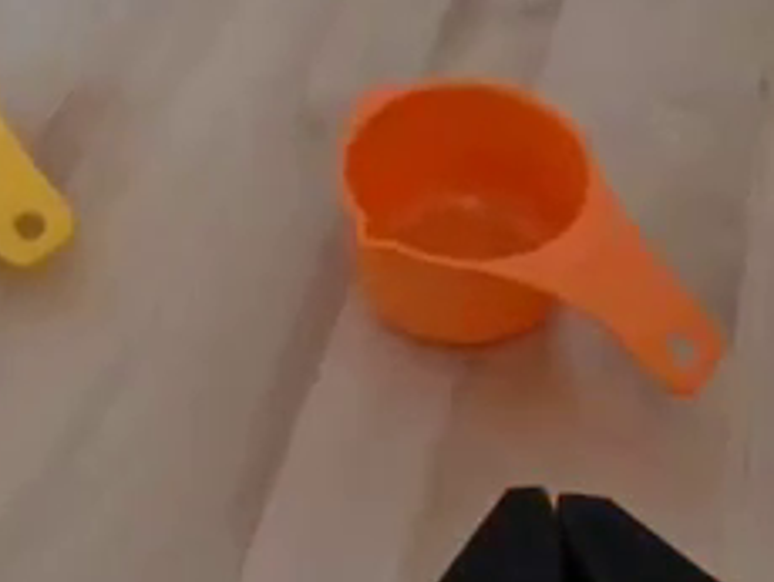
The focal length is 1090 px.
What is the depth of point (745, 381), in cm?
38.0
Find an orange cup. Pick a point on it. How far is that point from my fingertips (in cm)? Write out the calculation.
Where the fingertips would meet: pixel (559, 547), depth ≈ 11.0 cm
Orange cup: pixel (493, 227), depth ≈ 40.9 cm
Forward = object depth - fingertip depth = 40.9 - 11.0 = 29.9 cm
Right of the fingertips ≈ 0.3 cm
Down from the fingertips ≈ -6.8 cm
Straight-line distance = sqrt(forward^2 + right^2 + down^2) = sqrt(29.9^2 + 0.3^2 + (-6.8)^2) = 30.7 cm
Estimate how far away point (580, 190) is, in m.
0.364
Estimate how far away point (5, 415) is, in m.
0.357
